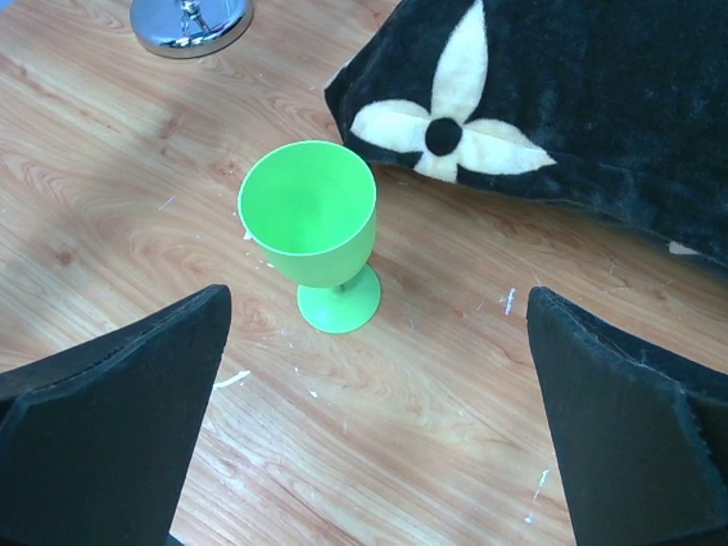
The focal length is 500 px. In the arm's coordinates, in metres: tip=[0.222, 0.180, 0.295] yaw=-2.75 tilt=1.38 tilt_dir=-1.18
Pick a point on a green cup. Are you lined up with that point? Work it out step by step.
Green cup: at (308, 193)
Going straight down, the gripper lands at: (393, 433)
Gap right in the picture ≈ -0.058 m
Gap up in the picture ≈ 0.141 m
Picture right, in the arm's axes = (cos(yaw), sin(yaw)) = (cos(-2.75), sin(-2.75)) = (-0.924, -0.382)
Picture up, in the arm's axes = (-sin(yaw), cos(yaw)) = (0.382, -0.924)
Move = gap right · picture right + gap up · picture up = -0.058 · (-0.924, -0.382) + 0.141 · (0.382, -0.924) = (0.107, -0.108) m
New position = tip + move = (0.222, 0.180) + (0.107, -0.108) = (0.329, 0.072) m
Distance to move = √(0.107² + (-0.108)²) = 0.152 m
Lined up (within 0.02 m)? 0.152 ≥ 0.02, so no
